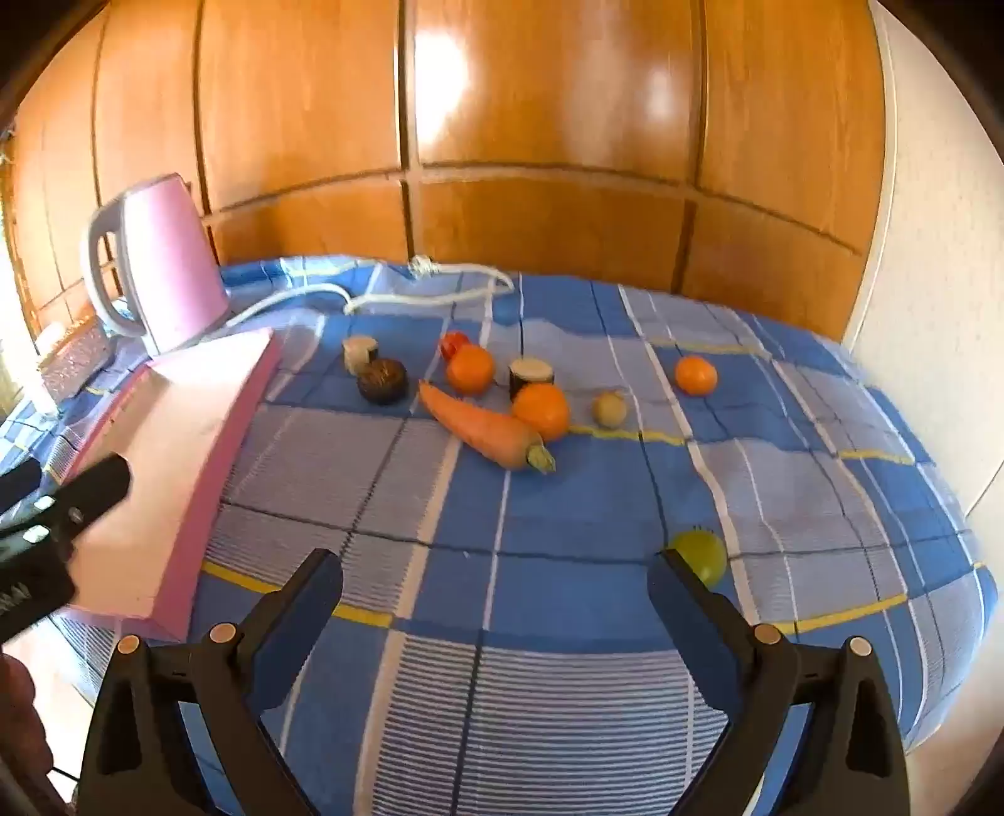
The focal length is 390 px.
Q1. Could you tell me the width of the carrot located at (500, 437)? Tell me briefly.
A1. Just about 2.7 centimetres.

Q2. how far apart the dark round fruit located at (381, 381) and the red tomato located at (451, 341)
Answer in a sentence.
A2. It's about 7.7 centimetres.

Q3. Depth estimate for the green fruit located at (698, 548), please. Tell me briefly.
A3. 16.3 centimetres, roughly.

